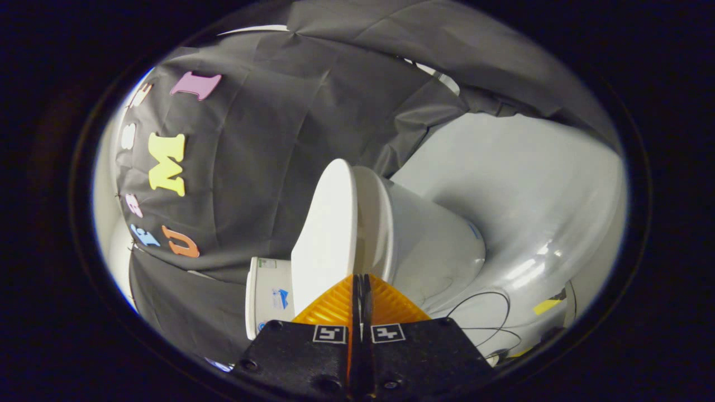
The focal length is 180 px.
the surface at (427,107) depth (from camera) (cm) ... 73.4
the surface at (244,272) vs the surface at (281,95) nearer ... surface at (281,95)
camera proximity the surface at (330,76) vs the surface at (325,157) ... surface at (330,76)
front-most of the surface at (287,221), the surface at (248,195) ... surface at (248,195)
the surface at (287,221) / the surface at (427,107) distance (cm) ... 109.8
